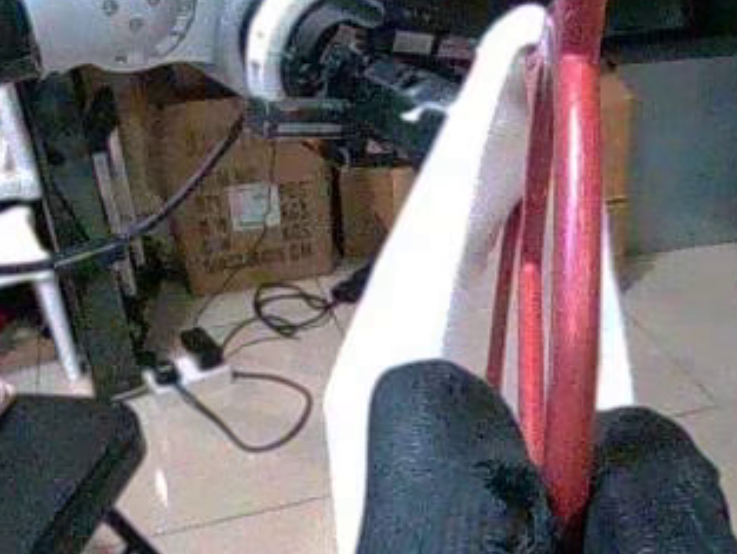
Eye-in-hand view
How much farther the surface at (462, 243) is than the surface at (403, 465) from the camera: 7.6cm.
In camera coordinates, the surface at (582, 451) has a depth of 7.8cm.
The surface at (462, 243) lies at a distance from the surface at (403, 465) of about 8.0cm.
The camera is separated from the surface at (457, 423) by 7.7cm.
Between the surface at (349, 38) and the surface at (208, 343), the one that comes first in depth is the surface at (349, 38).
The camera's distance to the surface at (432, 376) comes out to 8.6cm.
